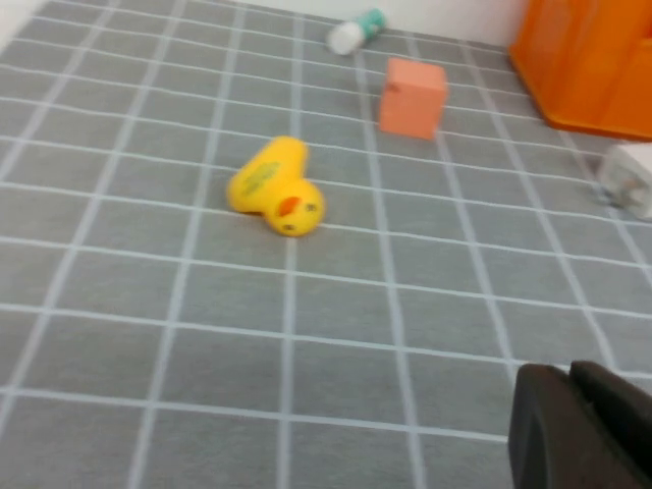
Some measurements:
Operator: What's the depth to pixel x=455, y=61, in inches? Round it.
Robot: Around 20 inches
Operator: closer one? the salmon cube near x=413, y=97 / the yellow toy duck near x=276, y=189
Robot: The yellow toy duck
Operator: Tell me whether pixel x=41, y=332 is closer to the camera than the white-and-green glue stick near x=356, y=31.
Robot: Yep
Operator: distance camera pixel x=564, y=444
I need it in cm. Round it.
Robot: Around 8 centimeters
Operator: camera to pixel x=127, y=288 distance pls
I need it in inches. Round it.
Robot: Around 10 inches
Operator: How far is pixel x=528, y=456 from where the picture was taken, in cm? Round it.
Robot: Around 10 centimeters
